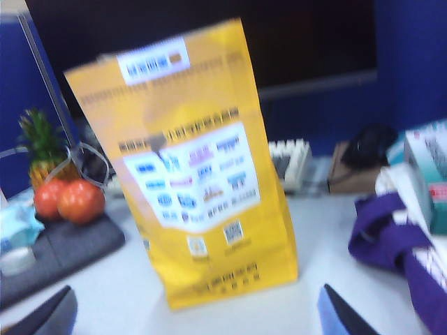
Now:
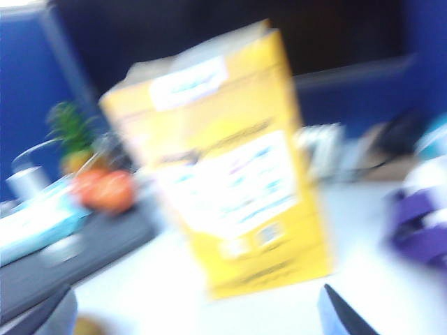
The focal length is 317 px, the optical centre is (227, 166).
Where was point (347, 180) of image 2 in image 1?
[315, 192]
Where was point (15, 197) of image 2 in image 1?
out of view
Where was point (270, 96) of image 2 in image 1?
[235, 85]
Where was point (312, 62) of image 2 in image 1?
[283, 75]
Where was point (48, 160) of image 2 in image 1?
[12, 170]
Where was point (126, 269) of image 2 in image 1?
[83, 279]
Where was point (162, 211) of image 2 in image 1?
[129, 222]
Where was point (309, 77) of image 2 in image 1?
[279, 90]
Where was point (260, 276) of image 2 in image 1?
[223, 280]
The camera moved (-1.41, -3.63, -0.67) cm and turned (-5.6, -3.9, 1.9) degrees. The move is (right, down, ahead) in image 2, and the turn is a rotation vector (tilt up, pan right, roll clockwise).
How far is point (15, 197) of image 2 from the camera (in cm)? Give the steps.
Same point in image 1: out of view, so can't triangulate
Estimated depth ≈ 78.9 cm
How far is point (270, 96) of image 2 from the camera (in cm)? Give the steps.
Same point in image 1: (235, 85)
Lens distortion: small
Corrected for the turn = (235, 85) rotated by (5.6, 3.9, -1.9) degrees = (254, 50)
Disparity in y = 50 − 96 = -46 px
Pixels from centre = 50 − 166 = -116 px
Depth = (focal length × move down − pixels from centre × move ahead) / disparity = (317 × (-3.63) − (-116) × (-0.67)) / (-46) = (-1150.71 − 77.72) / (-46) = -1228.43 / (-46) = 26.7 cm
